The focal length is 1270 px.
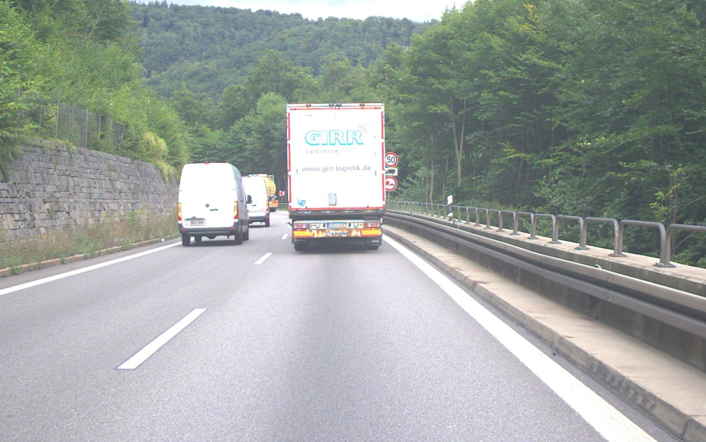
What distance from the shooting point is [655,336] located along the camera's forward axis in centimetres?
1173

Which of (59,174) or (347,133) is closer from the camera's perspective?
(347,133)

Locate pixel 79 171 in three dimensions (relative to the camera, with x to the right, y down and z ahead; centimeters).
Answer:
(-810, -146, 3760)

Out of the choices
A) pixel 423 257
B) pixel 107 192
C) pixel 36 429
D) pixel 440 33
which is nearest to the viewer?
pixel 36 429

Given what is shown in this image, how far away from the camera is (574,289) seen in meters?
15.8

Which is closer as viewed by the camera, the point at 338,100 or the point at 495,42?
the point at 338,100

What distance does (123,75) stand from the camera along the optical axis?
5887cm

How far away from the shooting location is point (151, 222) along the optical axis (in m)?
45.6

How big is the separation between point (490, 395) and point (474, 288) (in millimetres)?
11137

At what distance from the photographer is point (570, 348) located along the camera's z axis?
12.1 meters

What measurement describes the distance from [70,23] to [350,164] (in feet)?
69.6

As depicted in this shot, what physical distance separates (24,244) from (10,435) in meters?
20.5

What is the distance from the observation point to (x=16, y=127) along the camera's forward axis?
32933mm

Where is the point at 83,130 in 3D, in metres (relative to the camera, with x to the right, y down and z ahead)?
(-8.97, -3.01, 42.25)

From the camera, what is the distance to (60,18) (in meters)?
49.3

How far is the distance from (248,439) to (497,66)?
49.3 meters

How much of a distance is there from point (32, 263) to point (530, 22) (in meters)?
31.4

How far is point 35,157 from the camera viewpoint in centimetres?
3245

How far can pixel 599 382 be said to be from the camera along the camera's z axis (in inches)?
412

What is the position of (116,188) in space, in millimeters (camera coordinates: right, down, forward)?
(-8114, -1109, 43621)

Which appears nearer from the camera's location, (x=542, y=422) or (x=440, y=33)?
(x=542, y=422)

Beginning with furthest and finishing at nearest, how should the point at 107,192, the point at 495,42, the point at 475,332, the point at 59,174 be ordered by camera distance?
1. the point at 495,42
2. the point at 107,192
3. the point at 59,174
4. the point at 475,332

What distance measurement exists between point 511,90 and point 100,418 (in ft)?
144
